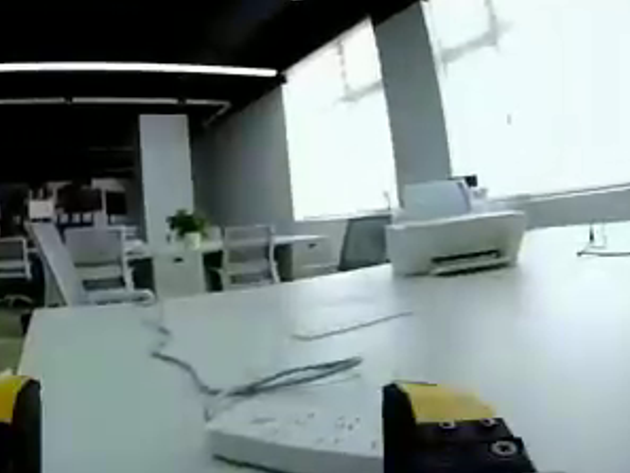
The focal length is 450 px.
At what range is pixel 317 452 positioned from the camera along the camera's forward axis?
30.6 cm

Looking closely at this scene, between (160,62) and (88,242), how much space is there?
7.410ft

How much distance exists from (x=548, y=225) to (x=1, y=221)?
240.96 inches

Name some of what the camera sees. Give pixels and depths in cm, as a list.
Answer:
- white printer (457, 234): 130.4 cm
- white table (556, 351): 51.7 cm
- white power strip (302, 431): 33.8 cm

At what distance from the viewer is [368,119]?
163.41 inches

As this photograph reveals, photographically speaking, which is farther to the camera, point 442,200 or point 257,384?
point 442,200

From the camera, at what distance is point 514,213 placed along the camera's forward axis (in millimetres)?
1287

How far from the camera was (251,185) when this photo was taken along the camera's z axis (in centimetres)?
623.6

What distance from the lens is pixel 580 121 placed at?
246.0cm

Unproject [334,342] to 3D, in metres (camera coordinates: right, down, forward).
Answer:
(0.036, 0.173, 0.720)

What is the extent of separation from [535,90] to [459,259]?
80.01 inches

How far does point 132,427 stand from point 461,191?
1.445m

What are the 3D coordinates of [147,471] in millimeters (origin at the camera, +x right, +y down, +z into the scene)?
(-126, 203, 318)

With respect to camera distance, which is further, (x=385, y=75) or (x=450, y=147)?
(x=385, y=75)

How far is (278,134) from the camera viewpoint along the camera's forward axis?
18.168ft

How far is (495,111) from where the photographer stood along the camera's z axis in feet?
9.836

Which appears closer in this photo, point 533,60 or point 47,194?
point 533,60

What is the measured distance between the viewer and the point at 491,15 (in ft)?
9.279
